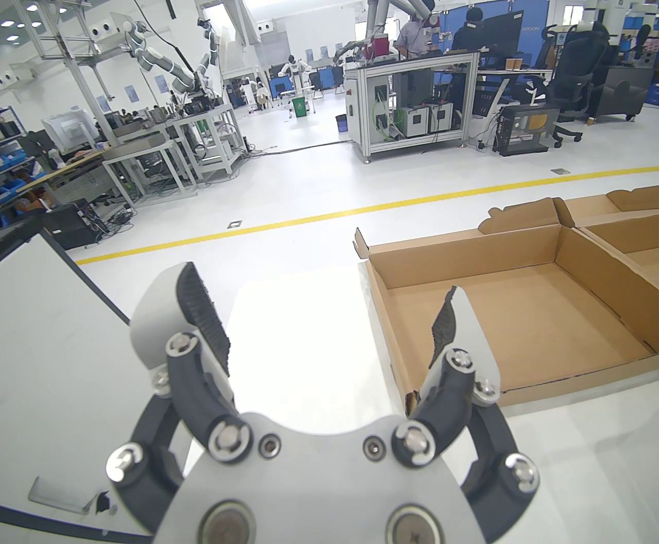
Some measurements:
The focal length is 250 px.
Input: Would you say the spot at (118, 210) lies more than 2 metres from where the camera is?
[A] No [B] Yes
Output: B
